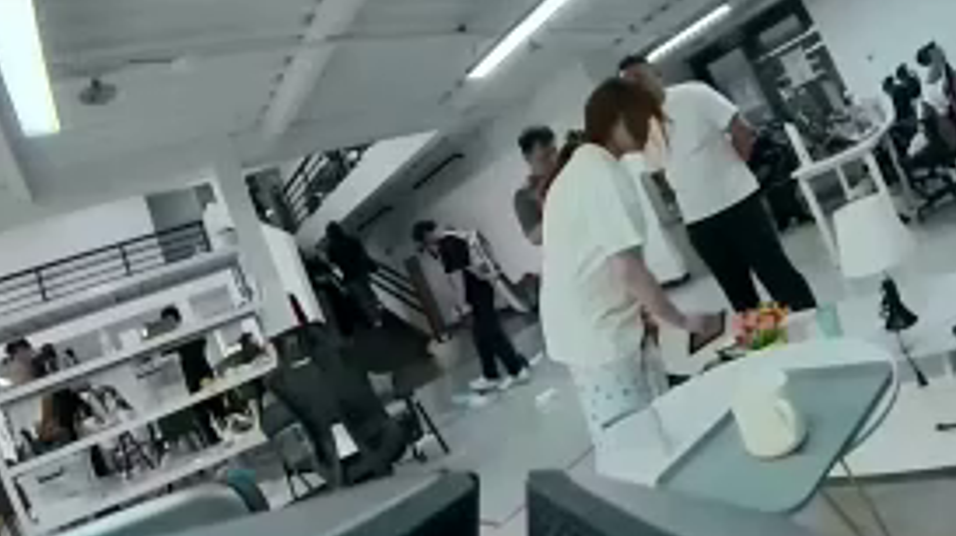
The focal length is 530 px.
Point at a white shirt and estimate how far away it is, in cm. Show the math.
Location: (593, 218)
Opposite edges: (591, 145), (591, 366)
Apparent size = 366 - 145 = 221 px
Actual size: about 66.3 cm
Distance from the camera = focal length * actual size / apparent size = 530 * 66.3 / 221 = 159.0 cm
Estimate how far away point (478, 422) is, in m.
3.88
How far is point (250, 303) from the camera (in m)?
3.57
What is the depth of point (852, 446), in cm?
55.3
